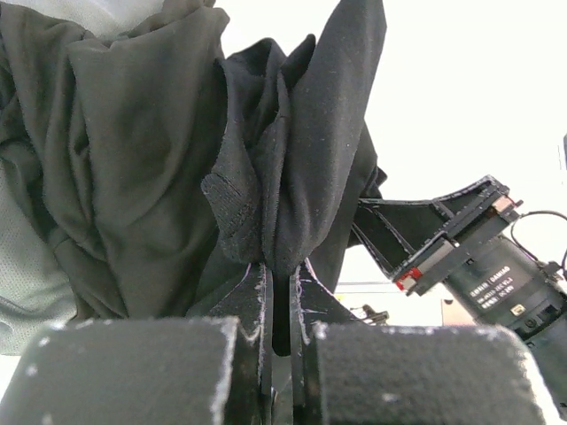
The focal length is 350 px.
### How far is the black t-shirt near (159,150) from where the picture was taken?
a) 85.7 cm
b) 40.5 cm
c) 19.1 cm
c

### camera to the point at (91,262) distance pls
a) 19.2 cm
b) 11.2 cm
a

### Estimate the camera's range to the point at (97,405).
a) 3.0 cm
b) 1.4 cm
a

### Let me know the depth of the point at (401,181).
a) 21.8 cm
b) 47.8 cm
b

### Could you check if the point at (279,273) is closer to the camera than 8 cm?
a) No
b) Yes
a

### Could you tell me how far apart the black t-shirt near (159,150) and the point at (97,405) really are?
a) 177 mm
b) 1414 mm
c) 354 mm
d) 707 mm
a

